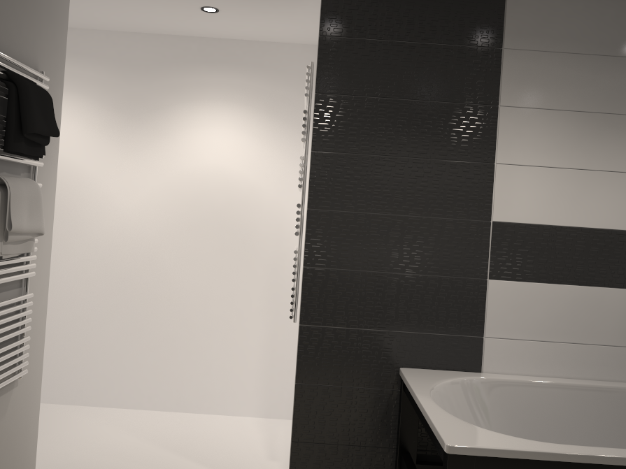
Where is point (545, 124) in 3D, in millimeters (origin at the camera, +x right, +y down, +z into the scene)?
(1122, -534, 2981)

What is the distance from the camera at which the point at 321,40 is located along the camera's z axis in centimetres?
296

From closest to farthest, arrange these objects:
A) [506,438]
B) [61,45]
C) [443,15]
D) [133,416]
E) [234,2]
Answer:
[506,438], [61,45], [443,15], [234,2], [133,416]

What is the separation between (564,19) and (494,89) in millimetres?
483

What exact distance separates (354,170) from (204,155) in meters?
1.52

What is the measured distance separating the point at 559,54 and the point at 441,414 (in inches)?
71.7

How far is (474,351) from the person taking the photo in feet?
9.89

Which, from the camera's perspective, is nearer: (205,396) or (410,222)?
(410,222)

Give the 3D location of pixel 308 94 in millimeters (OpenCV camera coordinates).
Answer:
(-24, -695, 3034)

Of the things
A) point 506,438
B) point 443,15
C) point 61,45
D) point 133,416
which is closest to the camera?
point 506,438

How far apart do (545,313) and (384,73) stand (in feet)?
4.57

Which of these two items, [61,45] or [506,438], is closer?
[506,438]

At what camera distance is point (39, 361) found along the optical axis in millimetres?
2842

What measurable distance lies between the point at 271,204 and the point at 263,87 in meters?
0.79

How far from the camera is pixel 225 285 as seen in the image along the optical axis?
4.18 meters

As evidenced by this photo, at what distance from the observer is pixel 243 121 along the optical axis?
4.15m

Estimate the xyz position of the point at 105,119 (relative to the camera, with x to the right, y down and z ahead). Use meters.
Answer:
(-1.40, -0.78, 4.14)

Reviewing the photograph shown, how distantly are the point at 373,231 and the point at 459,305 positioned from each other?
0.54 m

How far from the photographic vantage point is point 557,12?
2966mm

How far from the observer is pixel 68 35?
4122mm

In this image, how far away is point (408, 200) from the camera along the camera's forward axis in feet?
9.80

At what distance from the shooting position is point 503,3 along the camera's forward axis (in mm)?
2962

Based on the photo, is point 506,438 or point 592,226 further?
point 592,226
